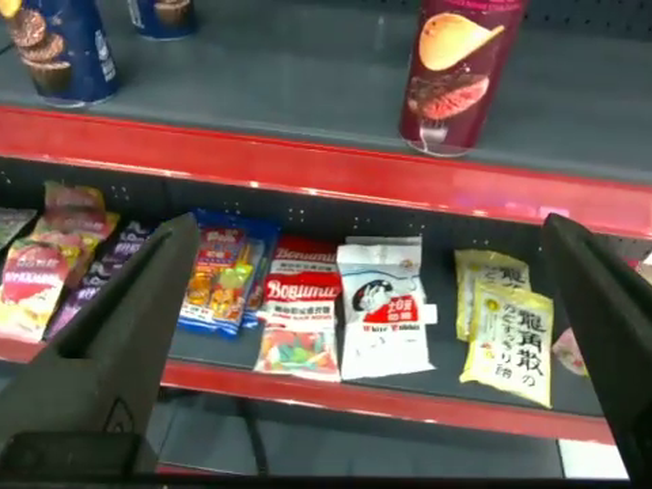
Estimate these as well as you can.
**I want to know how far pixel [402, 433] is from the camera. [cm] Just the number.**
100.1

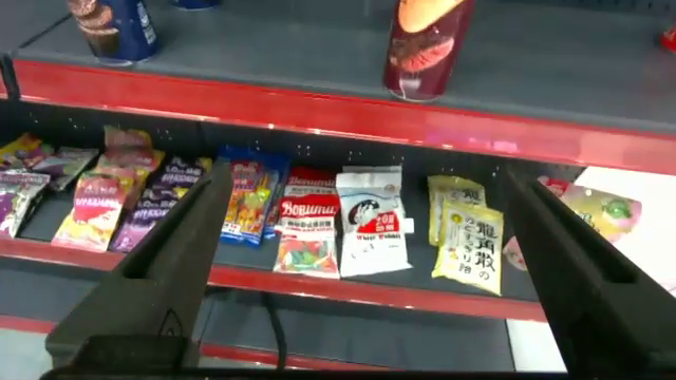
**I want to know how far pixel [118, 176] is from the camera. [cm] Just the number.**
76.1

